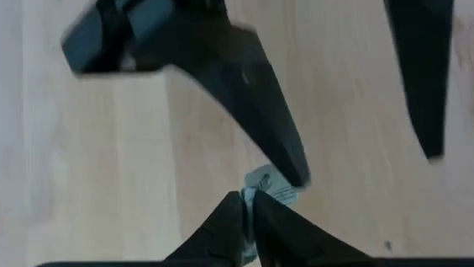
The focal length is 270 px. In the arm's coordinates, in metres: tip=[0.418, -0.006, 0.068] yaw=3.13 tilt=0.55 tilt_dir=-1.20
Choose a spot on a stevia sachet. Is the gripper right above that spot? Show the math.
Stevia sachet: pixel (265, 184)
Going straight down, the gripper lands at: (260, 198)
Gap right in the picture ≈ 0.009 m
Gap up in the picture ≈ 0.005 m
Picture right, in the arm's axes = (cos(yaw), sin(yaw)) = (cos(3.13), sin(3.13)) = (-1.000, 0.012)
Picture up, in the arm's axes = (-sin(yaw), cos(yaw)) = (-0.012, -1.000)
Move = gap right × picture right + gap up × picture up = 0.009 × (-1.000, 0.012) + 0.005 × (-0.012, -1.000) = (-0.009, -0.005) m
Target = tip + move = (0.418, -0.006) + (-0.009, -0.005) = (0.409, -0.011) m
Distance to move = √((-0.009)² + (-0.005)²) = 0.010 m
Lined up (within 0.02 m)? 0.010 < 0.02, so yes
